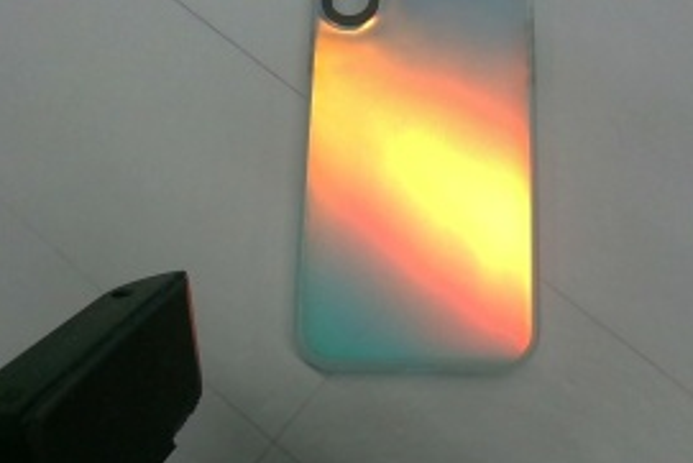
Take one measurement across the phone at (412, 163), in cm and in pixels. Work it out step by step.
Real span ≈ 7.5 cm
Edges: (308, 163), (533, 163)
Span in the image = 533 − 308 = 225 px
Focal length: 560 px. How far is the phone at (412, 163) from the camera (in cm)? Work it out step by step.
Depth = focal length × real span ÷ span in the image = 560 × 7.5 ÷ 225 = 18.7 cm
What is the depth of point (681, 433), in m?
0.171
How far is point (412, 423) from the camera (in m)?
0.172
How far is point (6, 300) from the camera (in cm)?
17.9
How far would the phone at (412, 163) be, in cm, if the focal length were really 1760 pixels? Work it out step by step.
Depth = focal length × real span ÷ span in the image = 1760 × 7.5 ÷ 225 = 58.7 cm
